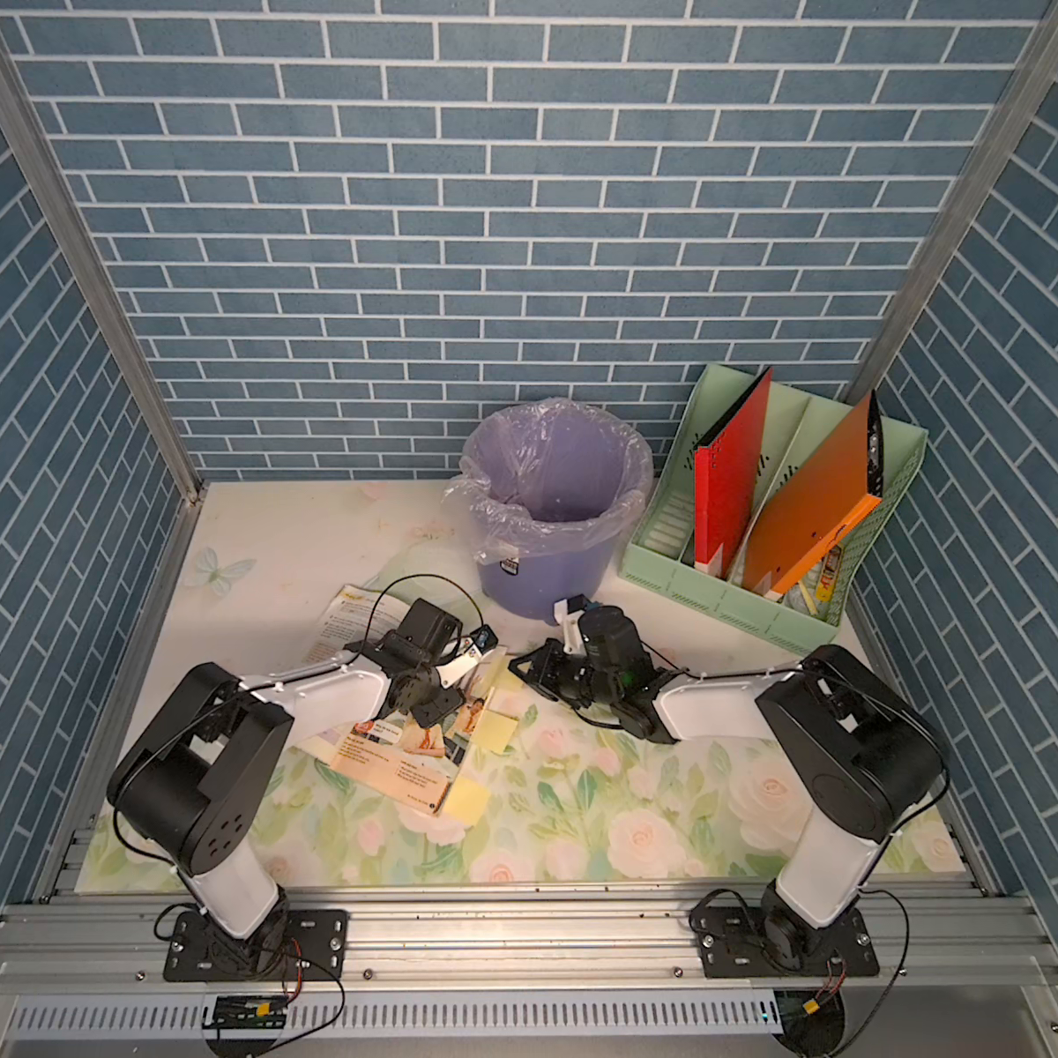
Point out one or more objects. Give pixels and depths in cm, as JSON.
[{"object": "green file organizer rack", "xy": [763, 506], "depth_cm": 114.9}, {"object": "orange folder", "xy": [839, 478], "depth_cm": 79.8}, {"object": "clear plastic bin liner", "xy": [539, 473], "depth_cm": 102.3}, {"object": "red folder", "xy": [729, 461], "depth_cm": 90.4}]
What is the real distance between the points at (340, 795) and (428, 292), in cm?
72.6
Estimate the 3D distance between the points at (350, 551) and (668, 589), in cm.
53.8
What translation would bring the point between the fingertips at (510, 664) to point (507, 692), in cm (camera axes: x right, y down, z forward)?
-0.4, 4.0, -0.3
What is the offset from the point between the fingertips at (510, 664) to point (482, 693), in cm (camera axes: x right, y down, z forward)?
-3.9, 4.4, 0.9
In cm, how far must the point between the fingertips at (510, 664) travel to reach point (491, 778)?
15.7
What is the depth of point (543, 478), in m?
1.03
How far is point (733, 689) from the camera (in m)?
0.60
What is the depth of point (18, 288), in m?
0.81
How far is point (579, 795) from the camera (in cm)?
86.7
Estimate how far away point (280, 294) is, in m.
0.97
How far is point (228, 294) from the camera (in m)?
0.97
